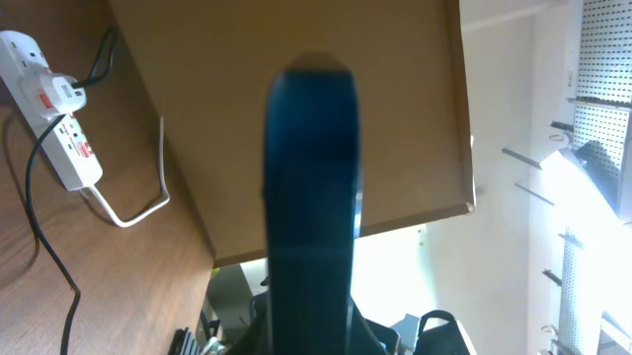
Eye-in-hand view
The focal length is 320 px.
Which object lies further away from the lens, the socket near (59, 129) or the point near (312, 187)? Reply in plain English.
In this photo, of the socket near (59, 129) and the point near (312, 187), the more distant one is the socket.
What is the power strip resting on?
A brown, wood-like surface.
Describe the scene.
A white power strip with a plug in it rests on a brown surface, with dark and white cables around it. A blurry dark blue object stands in the middle, in front of a large brown panel. White walls, perforated panels and a bright glare are visible on the right.
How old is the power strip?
I can't tell the power strip's age from the photo.
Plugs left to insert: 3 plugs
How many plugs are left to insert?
There are 3 plugs left to insert.
